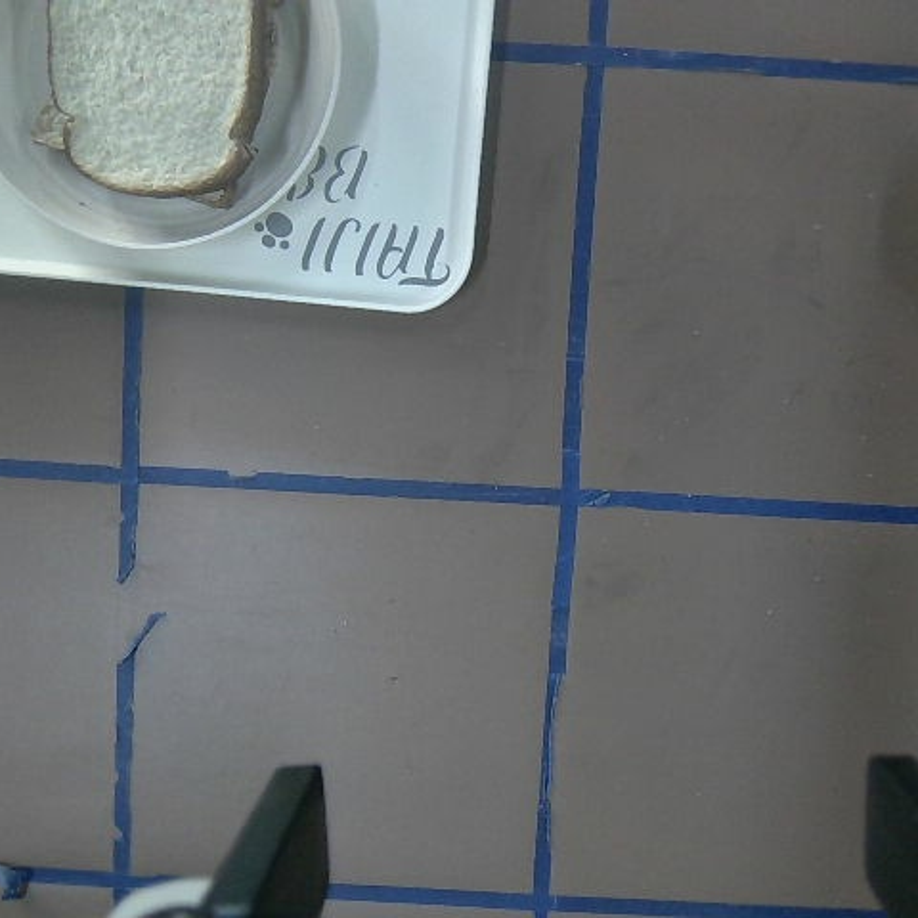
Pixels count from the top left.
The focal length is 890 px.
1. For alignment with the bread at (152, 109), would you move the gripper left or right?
Left, that's it.
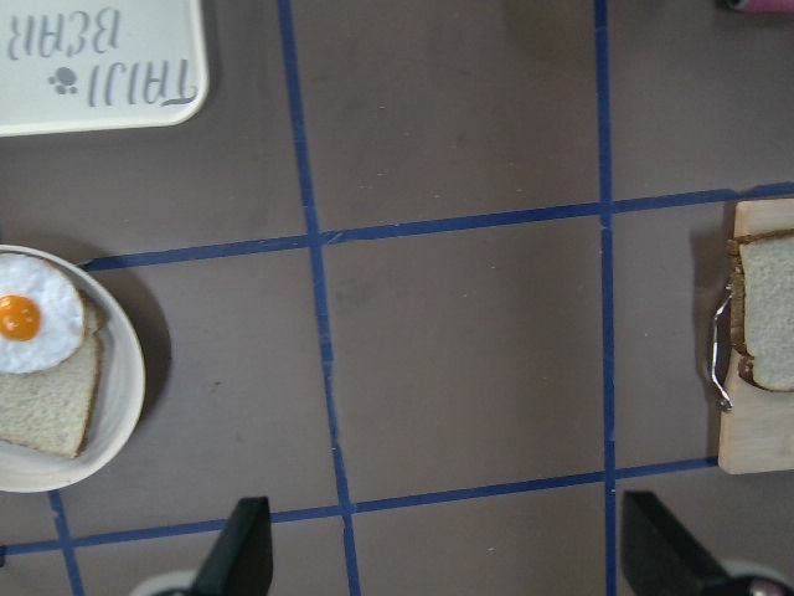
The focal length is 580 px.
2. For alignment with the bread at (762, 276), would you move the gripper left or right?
Right, that's it.
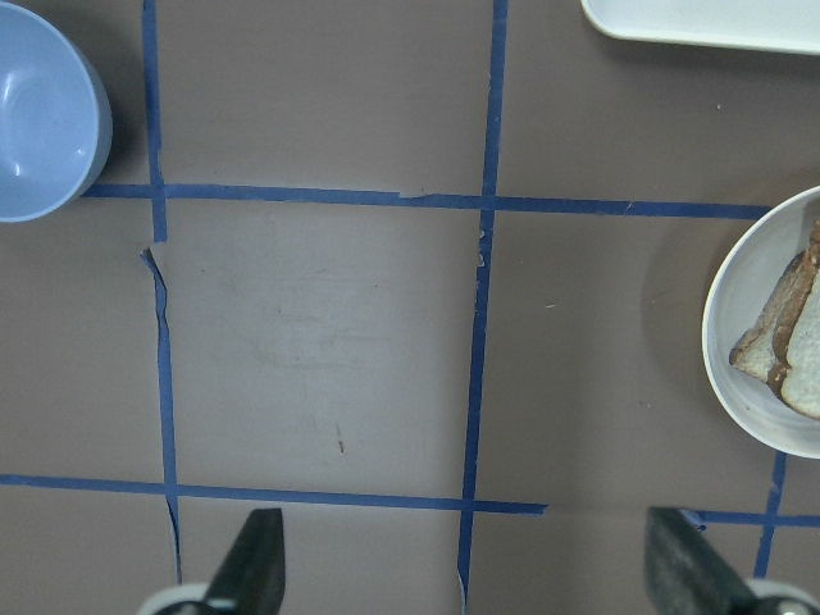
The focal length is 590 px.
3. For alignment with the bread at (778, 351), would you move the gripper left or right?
Right, that's it.
